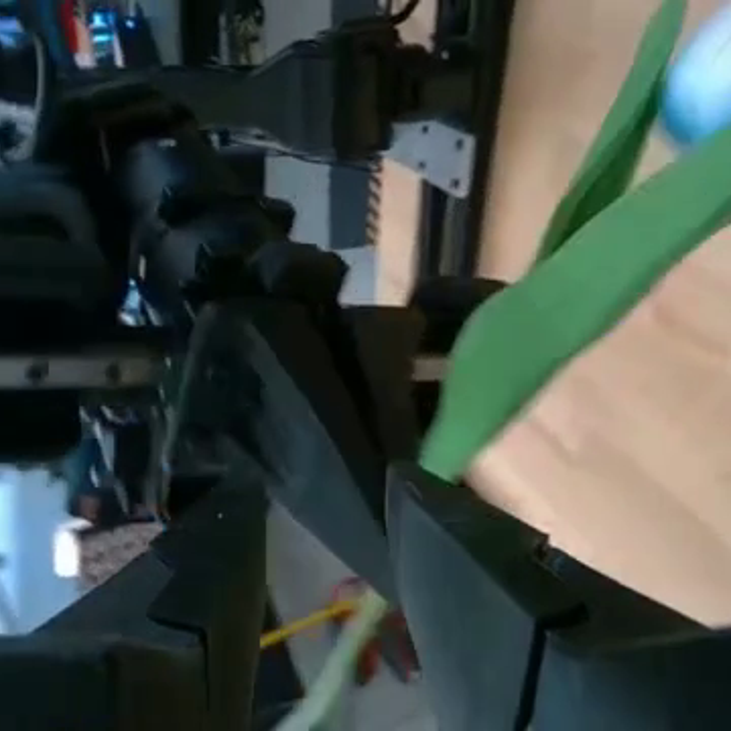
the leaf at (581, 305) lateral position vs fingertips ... Right: 43 mm
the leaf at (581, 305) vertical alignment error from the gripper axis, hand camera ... Up: 27 mm
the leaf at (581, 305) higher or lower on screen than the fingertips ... Higher
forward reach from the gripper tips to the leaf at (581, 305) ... 17 mm
